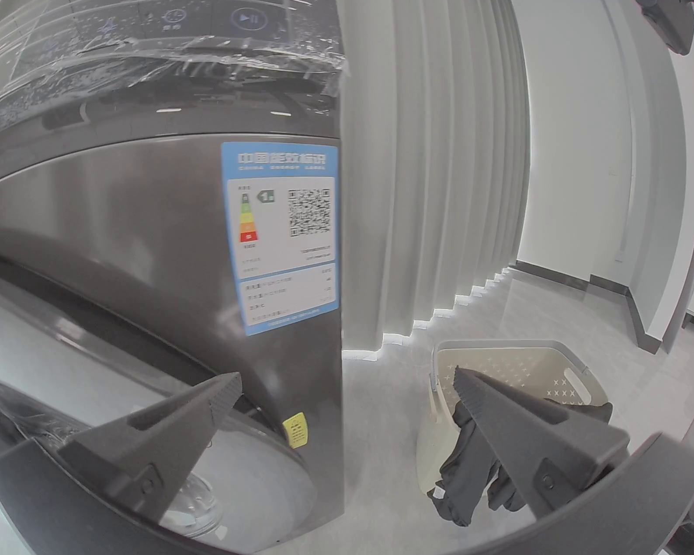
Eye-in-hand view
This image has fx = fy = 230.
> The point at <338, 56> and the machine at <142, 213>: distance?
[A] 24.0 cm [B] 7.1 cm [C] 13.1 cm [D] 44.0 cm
C
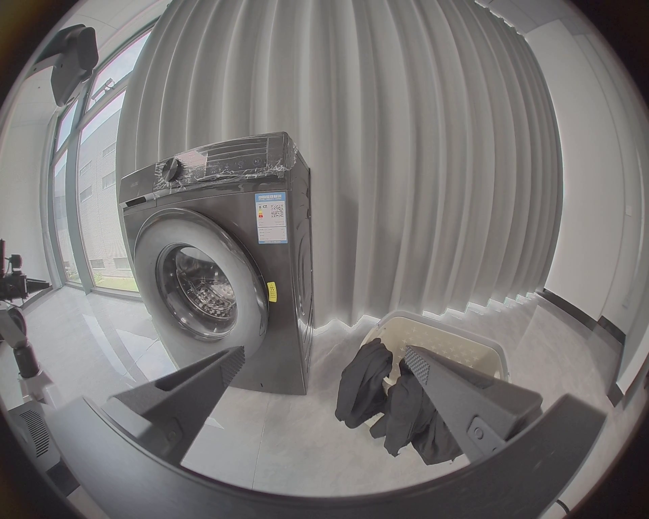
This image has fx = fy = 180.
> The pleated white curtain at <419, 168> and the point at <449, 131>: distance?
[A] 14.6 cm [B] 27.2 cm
B
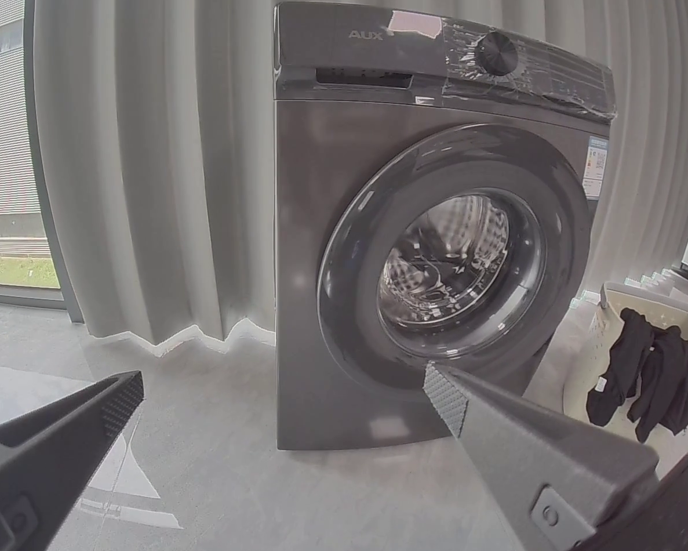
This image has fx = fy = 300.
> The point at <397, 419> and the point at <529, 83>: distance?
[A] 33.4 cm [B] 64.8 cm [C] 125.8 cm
B
